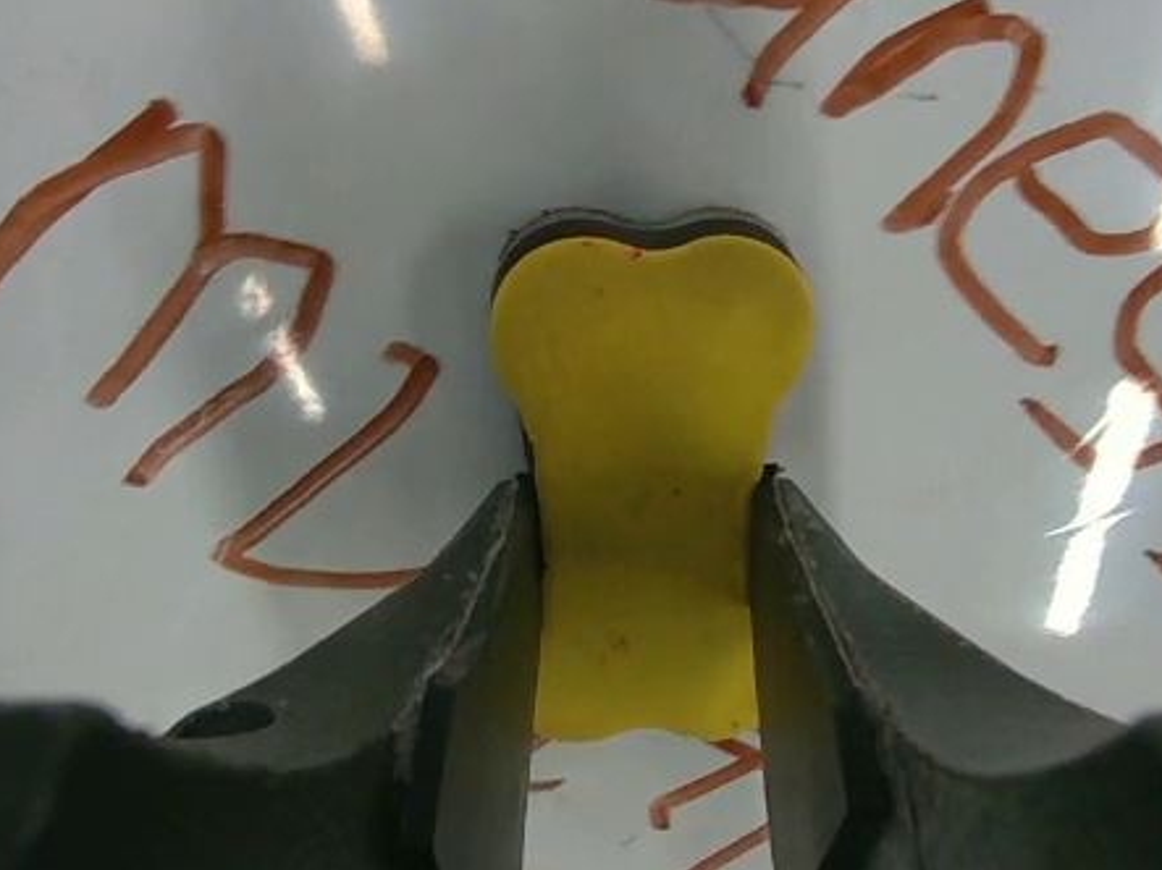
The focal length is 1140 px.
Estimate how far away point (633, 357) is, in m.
0.131
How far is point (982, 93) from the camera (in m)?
0.137
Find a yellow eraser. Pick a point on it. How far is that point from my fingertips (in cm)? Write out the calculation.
Where the fingertips would meet: pixel (648, 504), depth ≈ 15.0 cm
Yellow eraser: pixel (654, 313), depth ≈ 13.0 cm
Ahead = object depth − fingertip depth = 13.0 − 15.0 = -2.0 cm
Right of the fingertips ≈ 0.1 cm
Down from the fingertips ≈ -2.4 cm
Distance = √(ahead² + right² + down²) = √((-2.0)² + 0.1² + (-2.4)²) = 3.1 cm
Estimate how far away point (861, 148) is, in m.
0.139
